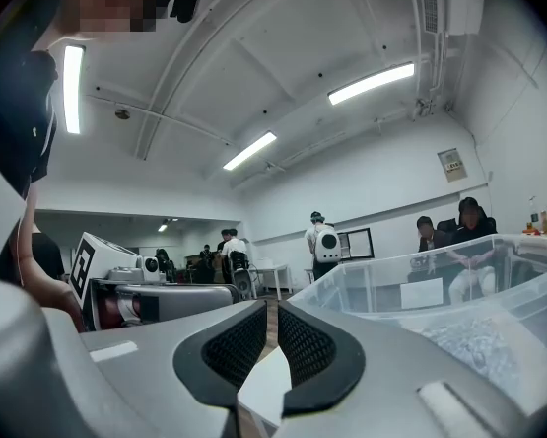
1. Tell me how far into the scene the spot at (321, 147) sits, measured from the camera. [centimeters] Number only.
302.8
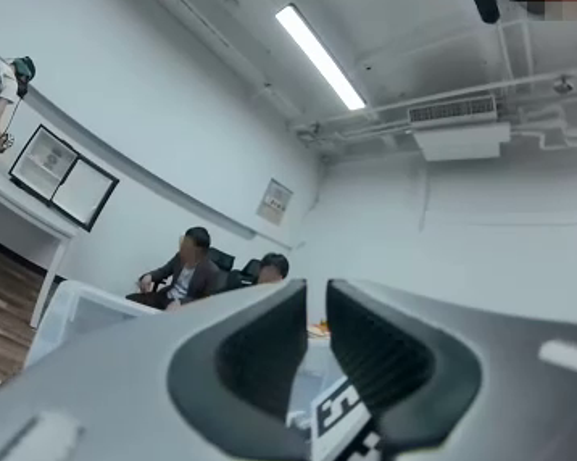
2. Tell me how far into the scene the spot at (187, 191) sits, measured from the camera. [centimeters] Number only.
269.0
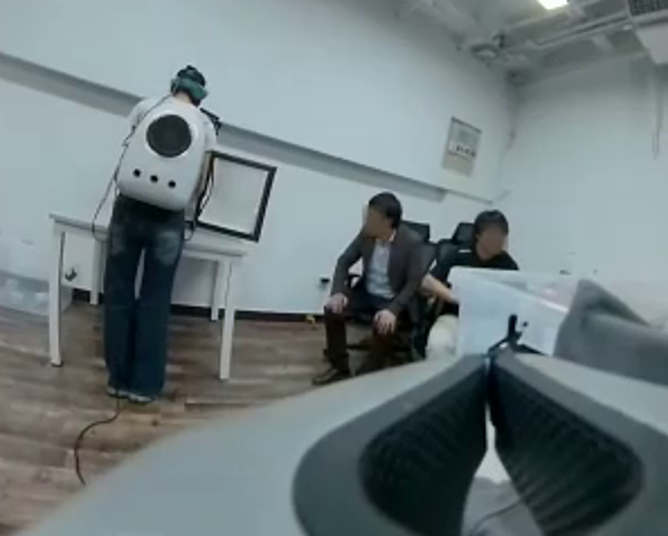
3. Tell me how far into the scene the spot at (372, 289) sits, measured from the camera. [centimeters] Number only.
227.7
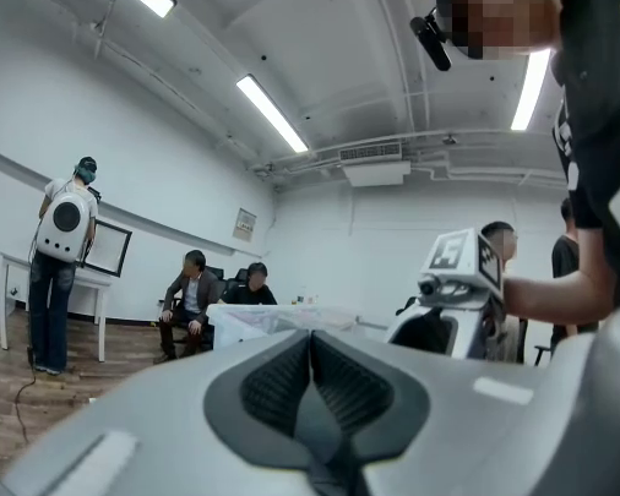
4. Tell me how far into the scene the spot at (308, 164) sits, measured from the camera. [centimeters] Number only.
308.2
